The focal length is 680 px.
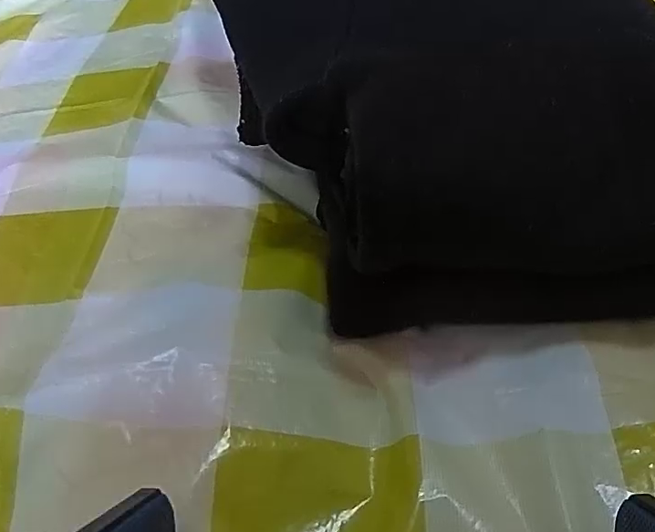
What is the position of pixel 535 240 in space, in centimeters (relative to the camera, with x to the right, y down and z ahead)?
(5.4, -0.7, 17.3)

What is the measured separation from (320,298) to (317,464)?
58 millimetres

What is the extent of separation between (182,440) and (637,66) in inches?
6.83

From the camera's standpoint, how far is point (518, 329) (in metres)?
0.196

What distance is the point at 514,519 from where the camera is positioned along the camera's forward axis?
0.152 meters

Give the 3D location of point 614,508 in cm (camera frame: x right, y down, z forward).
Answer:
(7.1, 6.0, 15.1)

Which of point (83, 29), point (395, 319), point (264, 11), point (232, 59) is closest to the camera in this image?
point (395, 319)

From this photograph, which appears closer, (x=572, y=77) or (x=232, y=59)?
(x=572, y=77)

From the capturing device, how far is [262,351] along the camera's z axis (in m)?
0.189

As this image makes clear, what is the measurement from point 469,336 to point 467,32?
10.2cm

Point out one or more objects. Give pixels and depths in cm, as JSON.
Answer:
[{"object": "yellow-checked plastic-covered bed", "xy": [317, 528], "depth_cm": 15.3}, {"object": "folded black knit garment", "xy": [509, 136], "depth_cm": 17.7}]

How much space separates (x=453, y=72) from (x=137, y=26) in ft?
0.787

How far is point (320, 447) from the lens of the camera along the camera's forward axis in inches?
6.64

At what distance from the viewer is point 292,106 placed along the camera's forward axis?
0.211 meters

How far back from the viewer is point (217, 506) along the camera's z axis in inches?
6.16

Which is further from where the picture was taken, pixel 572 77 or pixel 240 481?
pixel 572 77

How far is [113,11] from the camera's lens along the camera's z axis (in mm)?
391

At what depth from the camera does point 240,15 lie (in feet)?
0.871
